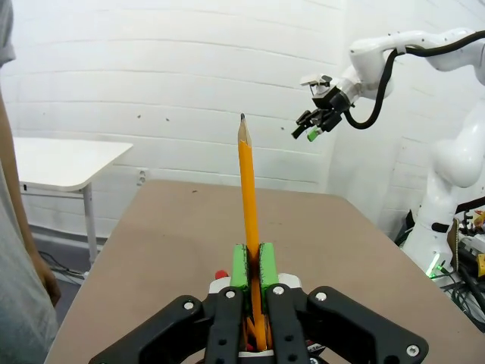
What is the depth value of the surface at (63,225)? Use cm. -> Roughly 174 cm
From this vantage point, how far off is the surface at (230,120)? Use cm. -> Roughly 159 cm
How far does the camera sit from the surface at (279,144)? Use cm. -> Roughly 167 cm
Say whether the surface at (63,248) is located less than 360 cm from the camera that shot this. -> Yep
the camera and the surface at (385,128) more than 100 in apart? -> Nope
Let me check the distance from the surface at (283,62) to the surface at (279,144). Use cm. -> Roughly 50 cm
